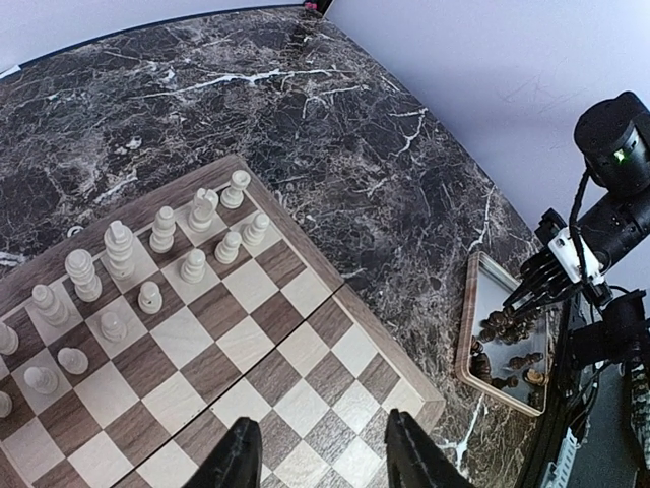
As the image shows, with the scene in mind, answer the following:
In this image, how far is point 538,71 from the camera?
45.0cm

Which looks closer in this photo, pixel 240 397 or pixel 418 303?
pixel 240 397

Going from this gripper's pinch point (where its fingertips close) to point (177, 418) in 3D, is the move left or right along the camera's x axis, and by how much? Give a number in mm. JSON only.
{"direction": "left", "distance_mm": 85}

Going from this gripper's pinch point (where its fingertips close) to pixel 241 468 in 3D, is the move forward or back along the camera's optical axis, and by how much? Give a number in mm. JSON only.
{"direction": "back", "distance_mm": 23}

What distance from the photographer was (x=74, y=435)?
14.5 centimetres

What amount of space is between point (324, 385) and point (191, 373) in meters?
0.092

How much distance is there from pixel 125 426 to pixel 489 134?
663mm

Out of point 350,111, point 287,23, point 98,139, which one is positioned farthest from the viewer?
point 287,23

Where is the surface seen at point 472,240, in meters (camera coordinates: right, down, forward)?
(0.207, -0.007, 0.430)

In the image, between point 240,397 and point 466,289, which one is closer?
point 240,397

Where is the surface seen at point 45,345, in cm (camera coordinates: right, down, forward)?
(-16.2, 6.0, 15.9)

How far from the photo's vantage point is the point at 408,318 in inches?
12.74

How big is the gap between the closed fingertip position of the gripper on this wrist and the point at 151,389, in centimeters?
13.7

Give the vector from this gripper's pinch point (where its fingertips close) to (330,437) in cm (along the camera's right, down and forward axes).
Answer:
(0.7, 7.8, 12.2)

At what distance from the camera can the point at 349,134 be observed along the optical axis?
40.9 cm

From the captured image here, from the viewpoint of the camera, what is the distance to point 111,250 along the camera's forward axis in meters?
0.166

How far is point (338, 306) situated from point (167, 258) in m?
0.131

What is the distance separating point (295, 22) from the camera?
491 mm

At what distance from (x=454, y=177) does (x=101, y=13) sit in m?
0.526

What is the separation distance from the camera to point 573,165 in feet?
1.609

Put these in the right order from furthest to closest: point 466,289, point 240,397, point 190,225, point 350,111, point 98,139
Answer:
point 350,111 > point 466,289 > point 98,139 > point 190,225 > point 240,397

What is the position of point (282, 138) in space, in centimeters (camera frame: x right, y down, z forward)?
(-3.5, -11.2, 35.5)

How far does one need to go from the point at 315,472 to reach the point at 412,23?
2.217 ft

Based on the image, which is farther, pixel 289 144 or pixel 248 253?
pixel 289 144

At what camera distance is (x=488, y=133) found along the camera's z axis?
0.565 meters

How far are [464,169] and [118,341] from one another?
0.512 m

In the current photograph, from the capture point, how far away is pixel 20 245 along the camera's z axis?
0.631ft
